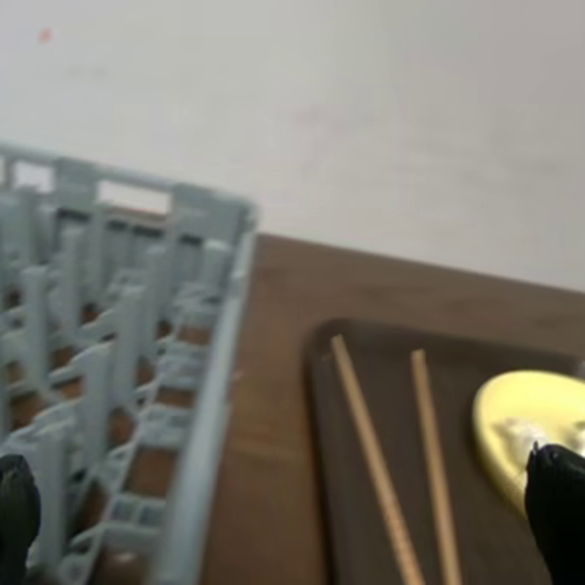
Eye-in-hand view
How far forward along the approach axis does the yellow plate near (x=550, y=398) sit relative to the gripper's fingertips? 27.9 cm
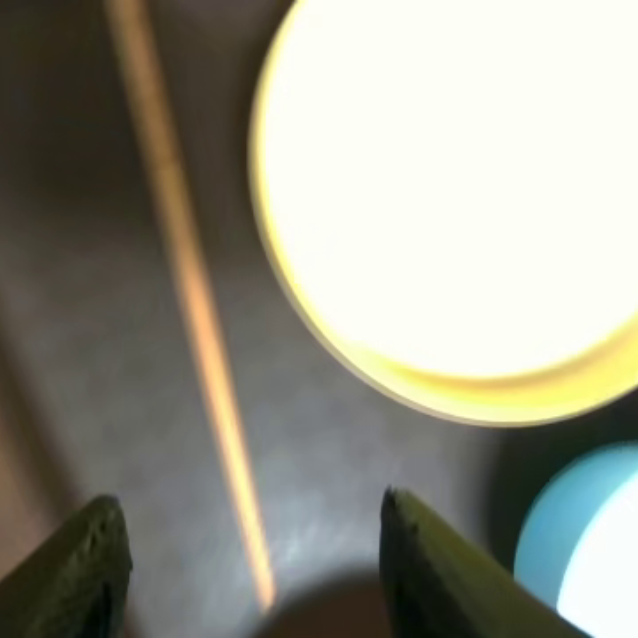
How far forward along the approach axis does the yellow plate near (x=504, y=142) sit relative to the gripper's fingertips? 15.6 cm
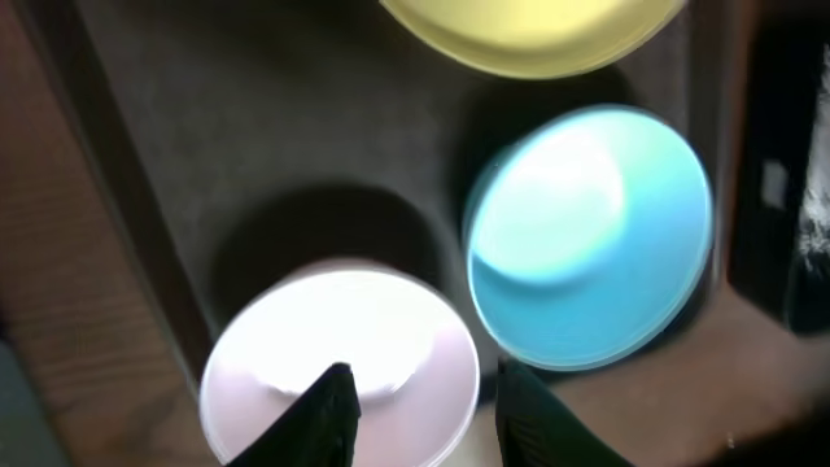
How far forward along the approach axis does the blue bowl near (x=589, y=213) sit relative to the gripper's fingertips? 14.2 cm
